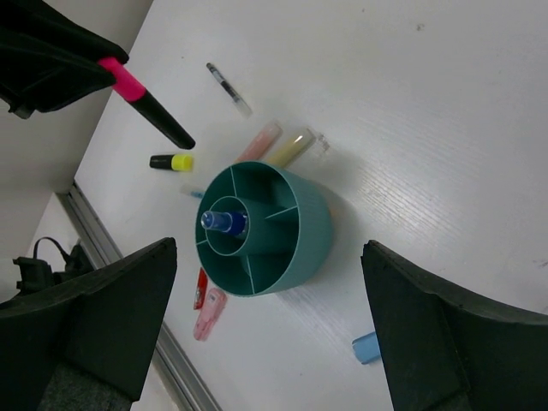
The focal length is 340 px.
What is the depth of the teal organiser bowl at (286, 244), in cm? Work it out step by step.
Actual span ≈ 16.2 cm
Edge pixels: (196, 239), (329, 214)
Apparent span = √((329 - 196)² + (239 - 214)²) = 135 px
Distance = focal length × actual span / apparent span = 340 × 16.2 / 135 = 40.8 cm
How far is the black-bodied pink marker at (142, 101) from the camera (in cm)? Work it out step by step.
Actual span ≈ 10.2 cm
Edge pixels: (101, 60), (189, 148)
Apparent span = √((189 - 101)² + (148 - 60)²) = 124 px
Distance = focal length × actual span / apparent span = 340 × 10.2 / 124 = 28.0 cm
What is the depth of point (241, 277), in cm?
40.4
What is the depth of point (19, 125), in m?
0.714
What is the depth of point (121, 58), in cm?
25.4
